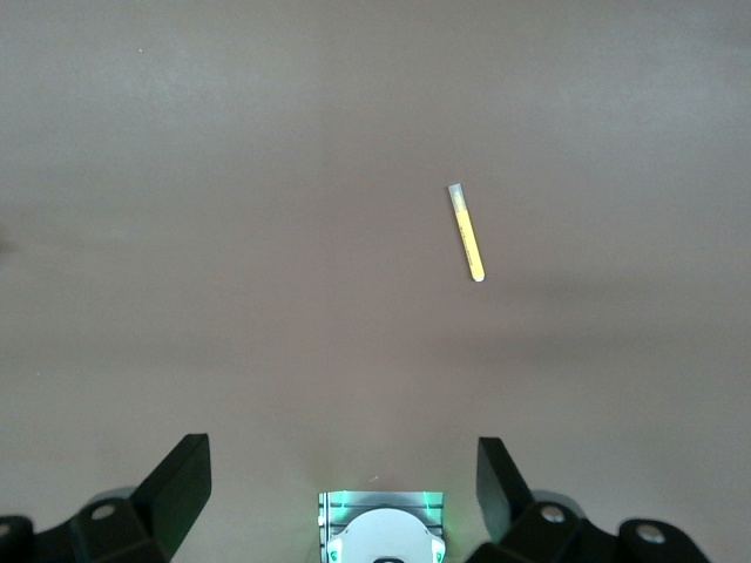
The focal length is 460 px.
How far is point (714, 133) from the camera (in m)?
0.57
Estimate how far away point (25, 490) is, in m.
0.69
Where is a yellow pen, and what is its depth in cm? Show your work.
Position in the image: (458, 196)
Endpoints: (454, 185), (480, 280)
Size in the image = sqrt((480 - 454)^2 + (280 - 185)^2) = 98 px
True size: about 13.1 cm
Depth = focal length * true size / size in the image = 460 * 13.1 / 98 = 61.5 cm
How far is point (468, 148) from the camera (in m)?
0.57
